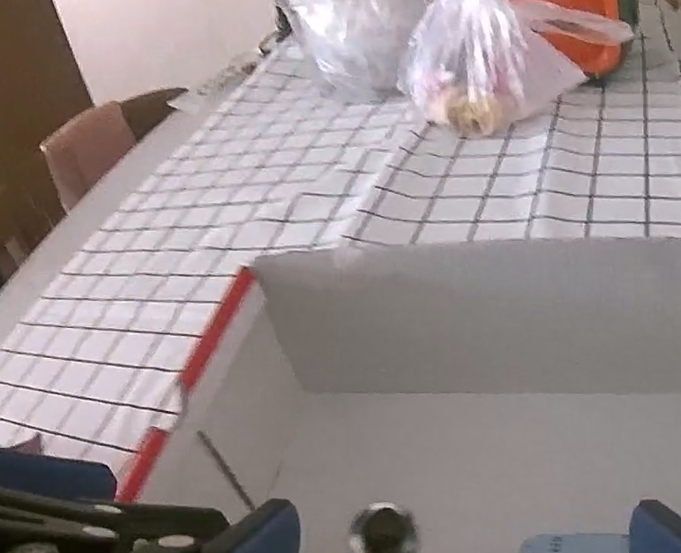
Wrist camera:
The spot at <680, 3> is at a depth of 84.0 cm.
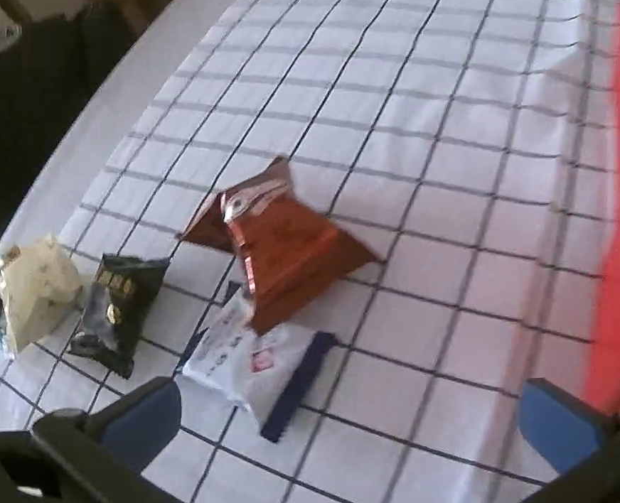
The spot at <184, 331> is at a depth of 31.3 cm.
